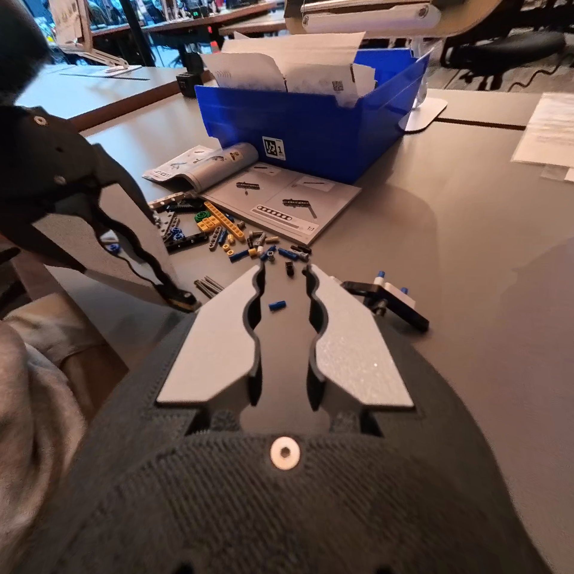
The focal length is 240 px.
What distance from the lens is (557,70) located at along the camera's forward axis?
96.73 inches

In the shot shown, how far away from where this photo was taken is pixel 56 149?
17.1 cm

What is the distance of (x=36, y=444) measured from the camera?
0.168m

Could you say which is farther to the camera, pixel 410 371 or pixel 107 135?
pixel 107 135

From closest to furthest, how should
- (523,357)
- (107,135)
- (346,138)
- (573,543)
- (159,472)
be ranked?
(159,472), (573,543), (523,357), (346,138), (107,135)

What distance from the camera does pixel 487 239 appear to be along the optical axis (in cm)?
24.1

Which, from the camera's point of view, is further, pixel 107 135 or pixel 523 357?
pixel 107 135

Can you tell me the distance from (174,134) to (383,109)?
467 millimetres

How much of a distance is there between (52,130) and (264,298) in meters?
0.198

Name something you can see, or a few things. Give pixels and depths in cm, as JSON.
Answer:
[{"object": "small blue pin", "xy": [277, 305], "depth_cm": 21.7}, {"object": "open instruction booklet", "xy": [279, 198], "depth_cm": 32.4}, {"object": "black-and-white partial assembly", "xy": [391, 295], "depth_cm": 18.1}, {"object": "blue bin", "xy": [310, 124], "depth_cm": 29.9}]

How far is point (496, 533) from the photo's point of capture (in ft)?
0.132

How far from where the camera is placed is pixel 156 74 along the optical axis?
89.3 centimetres

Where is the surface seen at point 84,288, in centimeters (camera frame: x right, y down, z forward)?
(-22.5, 0.1, 26.8)

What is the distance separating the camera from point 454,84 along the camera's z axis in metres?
2.280

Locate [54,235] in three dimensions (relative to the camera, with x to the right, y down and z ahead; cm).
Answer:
(-15.9, -3.5, 16.5)

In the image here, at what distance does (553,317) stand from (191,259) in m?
0.332

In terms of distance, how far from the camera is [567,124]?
36.0 centimetres

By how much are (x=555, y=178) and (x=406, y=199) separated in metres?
0.174
